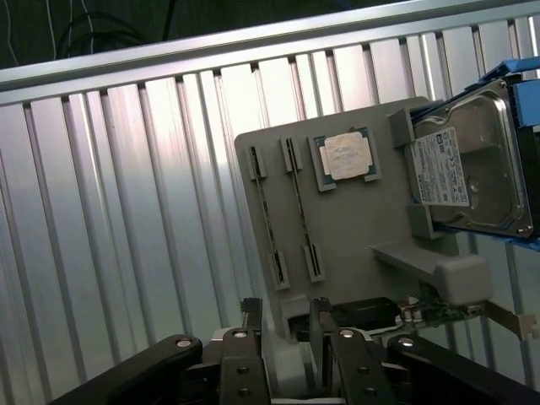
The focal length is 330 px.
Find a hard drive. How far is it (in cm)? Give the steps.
Pixel: (473, 164)
Endpoints: (462, 96), (487, 232)
Size in the image = √((487 − 462)² + (232 − 96)²) = 138 px
True size ≈ 10.0 cm
Distance = focal length × true size ÷ size in the image = 330 × 10.0 ÷ 138 = 23.9 cm
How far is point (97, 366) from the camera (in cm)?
34.6
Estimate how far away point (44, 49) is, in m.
1.174
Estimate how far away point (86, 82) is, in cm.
34.0
